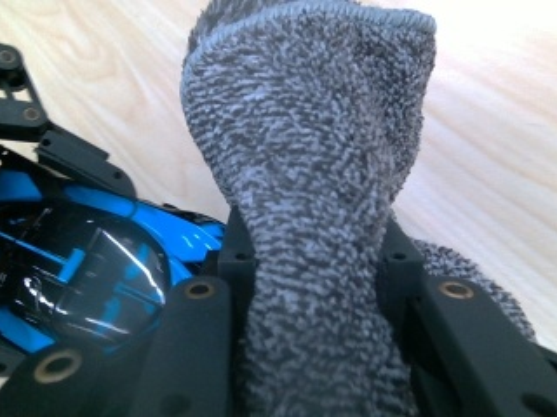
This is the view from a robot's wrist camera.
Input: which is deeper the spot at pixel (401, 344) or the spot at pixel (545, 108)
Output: the spot at pixel (545, 108)
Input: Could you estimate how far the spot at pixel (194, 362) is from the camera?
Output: 2.1 inches
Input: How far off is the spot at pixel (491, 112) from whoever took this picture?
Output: 7.8 inches
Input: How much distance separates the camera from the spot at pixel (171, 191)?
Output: 8.7 inches
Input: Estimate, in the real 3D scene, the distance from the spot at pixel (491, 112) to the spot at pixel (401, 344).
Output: 6.7 inches
